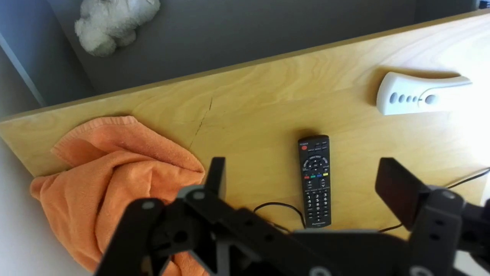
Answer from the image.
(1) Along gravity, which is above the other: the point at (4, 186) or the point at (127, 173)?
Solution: The point at (127, 173).
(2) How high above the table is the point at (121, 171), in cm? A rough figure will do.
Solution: 6cm.
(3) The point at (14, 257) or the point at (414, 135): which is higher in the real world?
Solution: The point at (14, 257).
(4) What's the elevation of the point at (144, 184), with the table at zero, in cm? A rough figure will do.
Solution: 7cm.
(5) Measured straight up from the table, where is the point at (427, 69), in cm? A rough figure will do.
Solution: 0cm.
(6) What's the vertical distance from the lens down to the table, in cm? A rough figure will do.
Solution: 39cm.
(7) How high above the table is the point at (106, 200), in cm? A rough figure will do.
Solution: 9cm.
